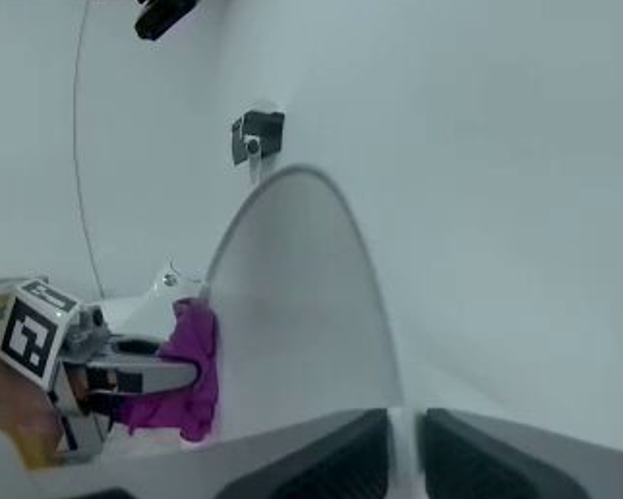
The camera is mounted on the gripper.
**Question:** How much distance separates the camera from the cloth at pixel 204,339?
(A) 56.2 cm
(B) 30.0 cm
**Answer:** (B) 30.0 cm

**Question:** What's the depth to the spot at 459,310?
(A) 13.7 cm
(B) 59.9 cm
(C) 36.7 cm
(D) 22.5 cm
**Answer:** (C) 36.7 cm

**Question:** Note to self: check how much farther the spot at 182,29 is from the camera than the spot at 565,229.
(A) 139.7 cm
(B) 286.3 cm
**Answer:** (A) 139.7 cm

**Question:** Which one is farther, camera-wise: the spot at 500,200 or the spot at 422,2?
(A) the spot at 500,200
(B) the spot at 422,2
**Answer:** (B) the spot at 422,2

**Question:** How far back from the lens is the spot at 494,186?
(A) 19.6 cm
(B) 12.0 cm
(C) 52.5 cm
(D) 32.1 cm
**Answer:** (D) 32.1 cm

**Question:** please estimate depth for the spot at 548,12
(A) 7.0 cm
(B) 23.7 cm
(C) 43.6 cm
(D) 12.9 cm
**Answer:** (B) 23.7 cm

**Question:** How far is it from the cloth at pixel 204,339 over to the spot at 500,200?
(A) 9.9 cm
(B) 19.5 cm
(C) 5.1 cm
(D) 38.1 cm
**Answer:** (D) 38.1 cm

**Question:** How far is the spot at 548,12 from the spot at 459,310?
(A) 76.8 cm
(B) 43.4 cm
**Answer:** (B) 43.4 cm

